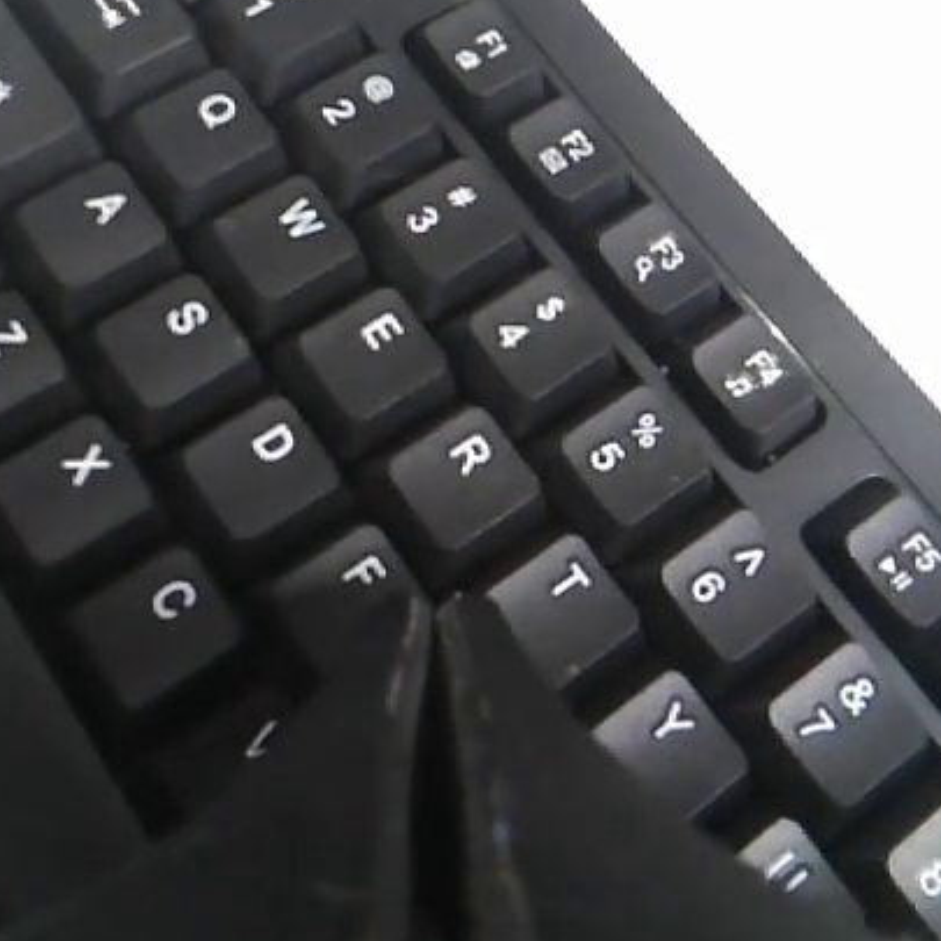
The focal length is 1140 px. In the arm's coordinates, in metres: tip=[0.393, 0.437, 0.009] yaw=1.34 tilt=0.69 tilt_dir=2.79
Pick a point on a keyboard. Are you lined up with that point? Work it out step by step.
Keyboard: at (163, 279)
Going straight down, the gripper lands at: (427, 744)
Offset right in the picture ≈ -0.032 m
Offset up in the picture ≈ 0.055 m
Picture right, in the arm's axes = (cos(yaw), sin(yaw)) = (cos(1.34), sin(1.34)) = (0.229, 0.973)
Picture up, in the arm's axes = (-sin(yaw), cos(yaw)) = (-0.973, 0.229)
Move = offset right × picture right + offset up × picture up = -0.032 × (0.229, 0.973) + 0.055 × (-0.973, 0.229) = (-0.061, -0.019) m
Goal = tip + move = (0.393, 0.437) + (-0.061, -0.019) = (0.332, 0.418) m
Length of the move = √((-0.061)² + (-0.019)²) = 0.064 m
Lined up (within 0.02 m)? 0.064 ≥ 0.02, so no
